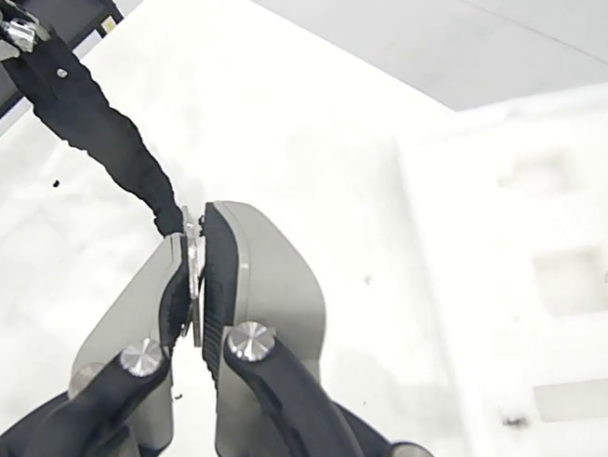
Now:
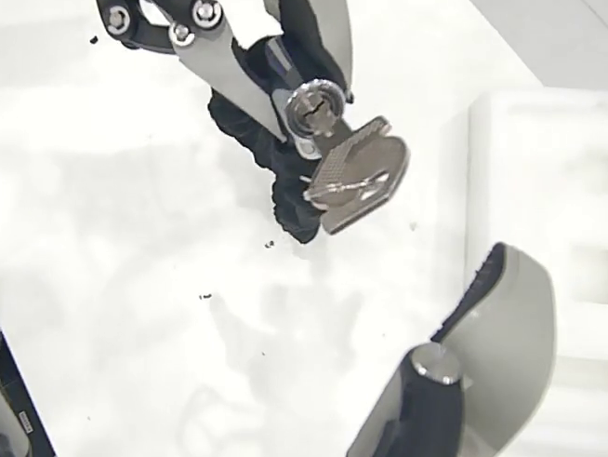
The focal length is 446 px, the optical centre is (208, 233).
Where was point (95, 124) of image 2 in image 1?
[64, 254]
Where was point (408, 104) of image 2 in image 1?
[336, 167]
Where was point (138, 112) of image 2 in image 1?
[99, 235]
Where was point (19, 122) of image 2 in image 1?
[2, 267]
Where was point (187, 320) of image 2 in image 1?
hidden
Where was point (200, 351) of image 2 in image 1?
out of view
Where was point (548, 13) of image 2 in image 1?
[511, 56]
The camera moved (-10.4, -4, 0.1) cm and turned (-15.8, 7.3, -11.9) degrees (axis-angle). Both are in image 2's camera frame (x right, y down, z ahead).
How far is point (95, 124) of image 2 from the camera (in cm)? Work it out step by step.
Match in image 1: (64, 254)
Lens distortion: small
With the camera's turn undone = (64, 254) rotated by (15.8, -7.3, 11.9) degrees = (4, 88)
Disparity in x = 4 − 95 = -91 px
Pixels from centre = 4 − 208 = -204 px
Depth = (focal length × move right − pixels from centre × move ahead) ÷ disparity = (446 × (-10.4) − (-204) × 0.1) ÷ (-91) = (-4638.4 − (-20.4)) ÷ (-91) = -4618 ÷ (-91) = 50.7 cm
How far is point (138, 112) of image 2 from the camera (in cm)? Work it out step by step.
Match in image 1: (99, 235)
Lens distortion: small
With the camera's turn undone = (99, 235) rotated by (15.8, -7.3, 11.9) degrees = (46, 76)
Disparity in x = 46 − 138 = -92 px
Pixels from centre = 46 − 208 = -162 px
Depth = (focal length × move right − pixels from centre × move ahead) ÷ disparity = (446 × (-10.4) − (-162) × 0.1) ÷ (-92) = (-4638.4 − (-16.2)) ÷ (-92) = -4622.2 ÷ (-92) = 50.2 cm
